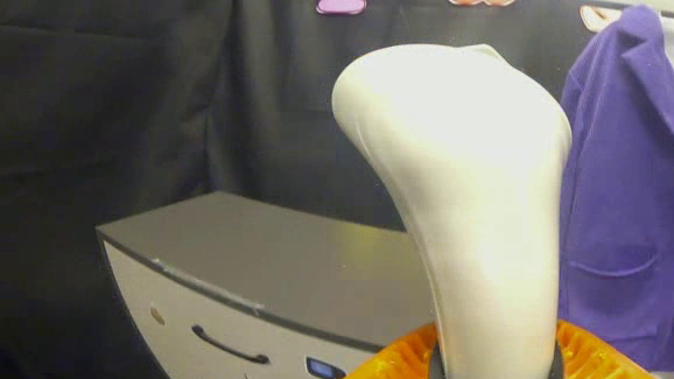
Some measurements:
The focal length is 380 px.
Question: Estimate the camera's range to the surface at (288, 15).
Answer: 109 cm.

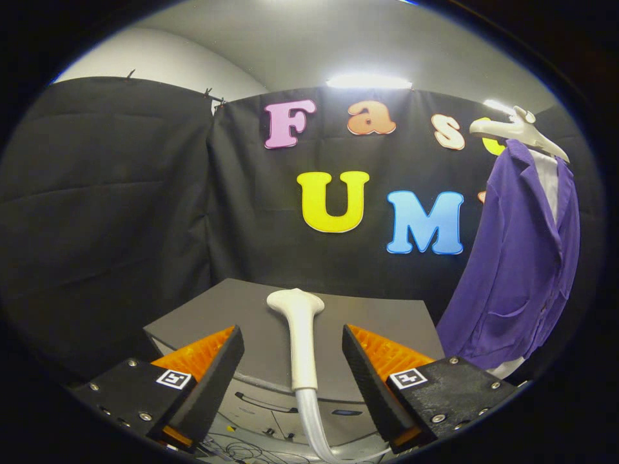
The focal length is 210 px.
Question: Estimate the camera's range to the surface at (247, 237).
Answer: 96 cm.

